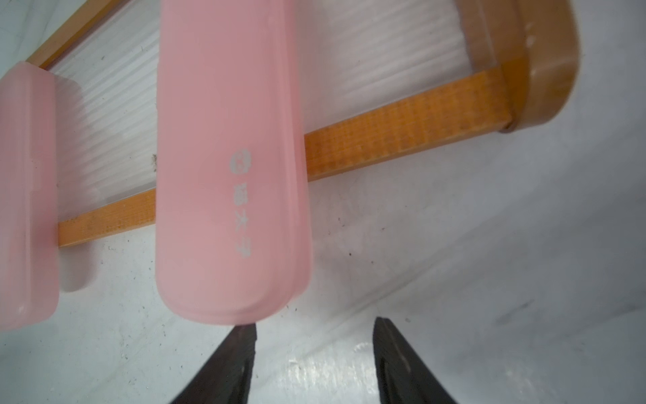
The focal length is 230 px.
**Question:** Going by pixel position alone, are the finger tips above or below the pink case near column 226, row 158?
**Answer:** below

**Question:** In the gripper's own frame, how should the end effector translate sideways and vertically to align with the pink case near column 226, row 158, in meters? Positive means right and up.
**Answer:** -0.041, 0.059

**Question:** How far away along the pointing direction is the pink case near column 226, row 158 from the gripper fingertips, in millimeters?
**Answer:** 36

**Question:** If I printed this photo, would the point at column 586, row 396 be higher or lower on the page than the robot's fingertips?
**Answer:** lower

